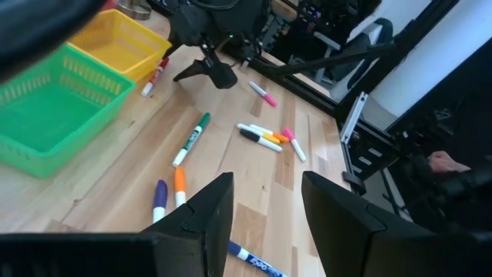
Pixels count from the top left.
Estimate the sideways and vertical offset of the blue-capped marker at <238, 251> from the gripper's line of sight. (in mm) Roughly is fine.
21 mm left; 163 mm down.
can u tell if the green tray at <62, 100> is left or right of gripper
Left.
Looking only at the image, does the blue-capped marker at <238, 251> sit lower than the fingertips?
Yes.
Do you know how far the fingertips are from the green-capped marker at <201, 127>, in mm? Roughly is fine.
307 mm.
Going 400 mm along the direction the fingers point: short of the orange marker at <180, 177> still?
No.
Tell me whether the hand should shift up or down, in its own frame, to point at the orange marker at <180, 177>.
Down.
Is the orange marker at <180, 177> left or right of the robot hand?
Left.
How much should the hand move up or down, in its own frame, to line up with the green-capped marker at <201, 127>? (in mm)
61 mm down.
